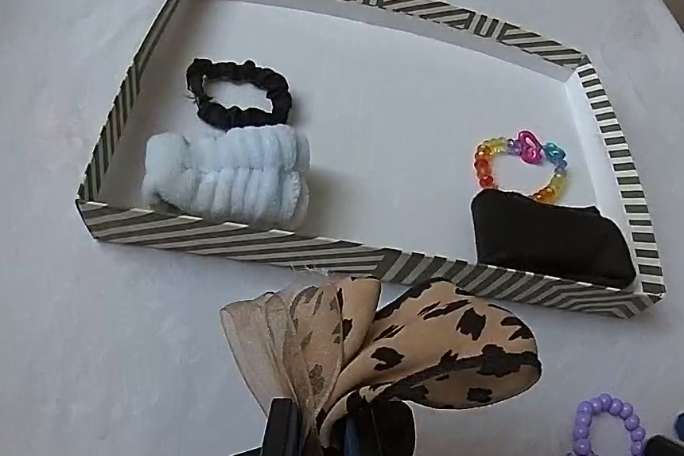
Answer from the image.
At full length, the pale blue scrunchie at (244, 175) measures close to 0.077 meters.
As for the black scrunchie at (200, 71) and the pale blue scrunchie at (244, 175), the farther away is the black scrunchie.
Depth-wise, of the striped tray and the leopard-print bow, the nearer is the leopard-print bow.
